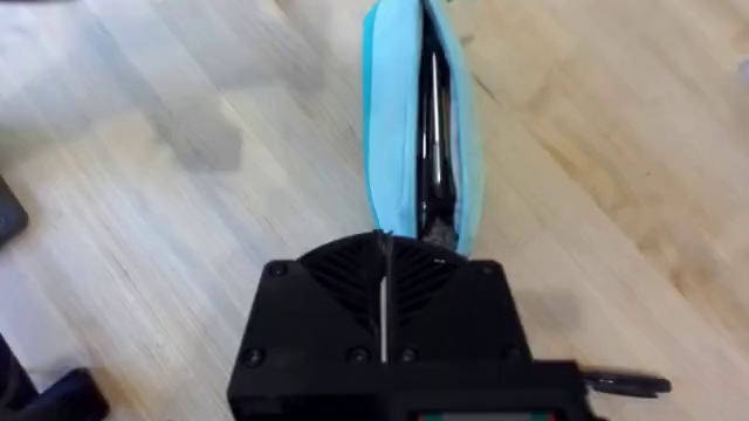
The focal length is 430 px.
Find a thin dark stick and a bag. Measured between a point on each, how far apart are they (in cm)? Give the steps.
Thin dark stick: pixel (619, 382), depth ~ 32.4 cm
Bag: pixel (386, 105), depth ~ 31.5 cm
Offset in the image plane ~ 27.3 cm
Depth offset = 32.4 - 31.5 = 0.9 cm
Distance = sqrt(offset in the image plane**2 + depth offset**2) = sqrt(27.3**2 + 0.9**2) = 27.3 cm
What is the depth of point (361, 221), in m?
0.36
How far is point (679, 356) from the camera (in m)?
0.33
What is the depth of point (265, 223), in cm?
35.9
